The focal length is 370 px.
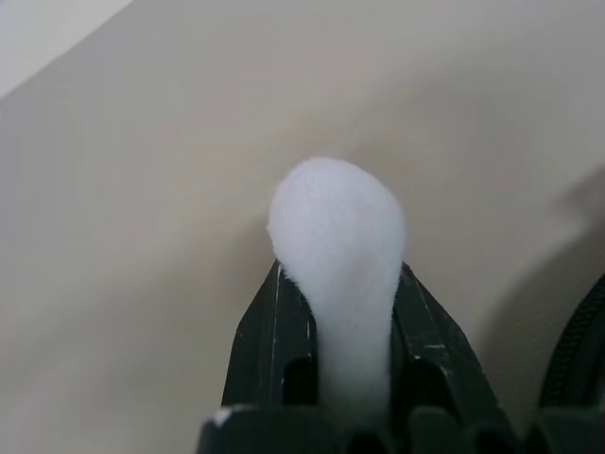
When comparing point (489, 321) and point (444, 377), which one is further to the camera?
point (489, 321)

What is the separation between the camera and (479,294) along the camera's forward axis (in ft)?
0.31

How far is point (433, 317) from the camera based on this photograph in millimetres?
66

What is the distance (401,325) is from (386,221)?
2.0 cm

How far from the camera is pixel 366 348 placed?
66 mm

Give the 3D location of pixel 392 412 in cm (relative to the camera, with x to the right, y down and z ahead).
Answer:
(1.6, 3.3, 6.6)

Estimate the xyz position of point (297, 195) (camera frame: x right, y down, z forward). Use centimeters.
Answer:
(-0.1, -0.7, 7.9)

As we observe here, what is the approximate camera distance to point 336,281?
0.07 metres

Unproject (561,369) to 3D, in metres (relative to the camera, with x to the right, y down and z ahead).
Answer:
(0.056, 0.031, 0.080)

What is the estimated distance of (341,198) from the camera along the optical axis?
0.246 feet

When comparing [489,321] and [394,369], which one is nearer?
[394,369]

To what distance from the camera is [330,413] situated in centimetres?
6.4

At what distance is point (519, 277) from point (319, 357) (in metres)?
0.06

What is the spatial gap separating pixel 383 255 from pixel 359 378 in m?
0.02

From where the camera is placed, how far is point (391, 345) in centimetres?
6.6

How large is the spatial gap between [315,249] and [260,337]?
0.062 feet

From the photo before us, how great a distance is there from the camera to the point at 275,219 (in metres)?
0.08

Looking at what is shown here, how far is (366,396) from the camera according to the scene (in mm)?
65

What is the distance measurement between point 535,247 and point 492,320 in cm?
2.3
